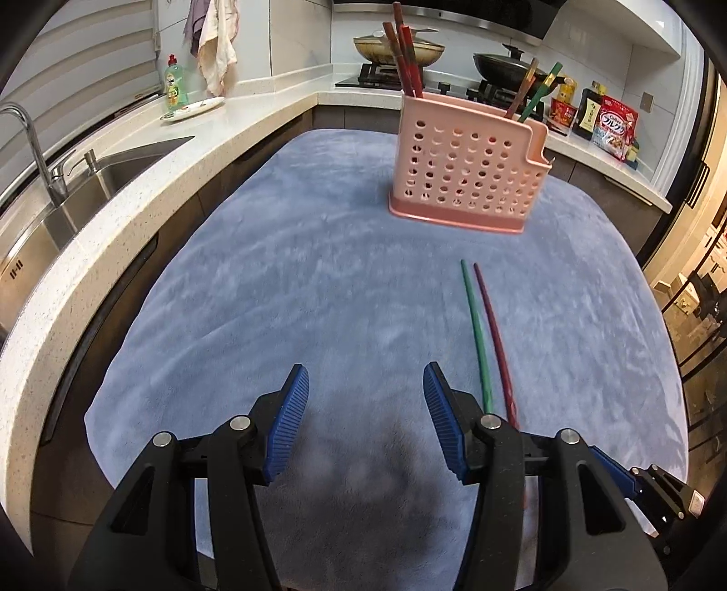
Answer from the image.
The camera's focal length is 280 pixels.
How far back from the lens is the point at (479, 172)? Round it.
0.27 m.
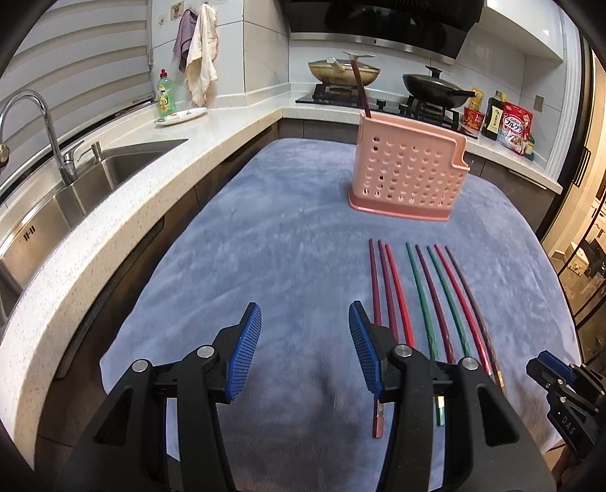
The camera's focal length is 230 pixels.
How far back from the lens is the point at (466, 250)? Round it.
0.30 m.
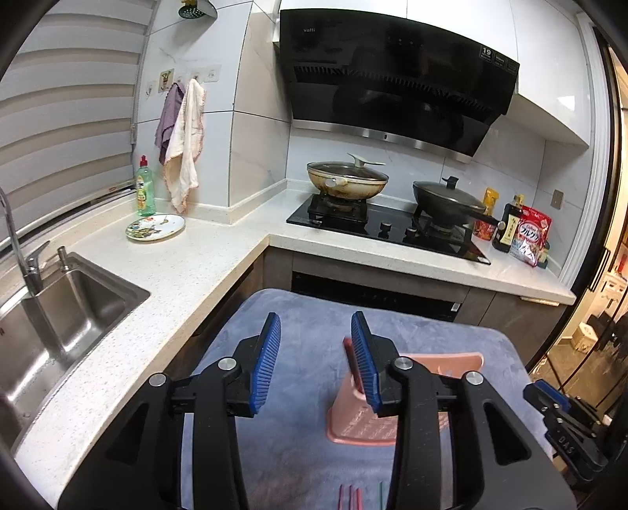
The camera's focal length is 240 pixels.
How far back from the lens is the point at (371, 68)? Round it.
0.66 m.
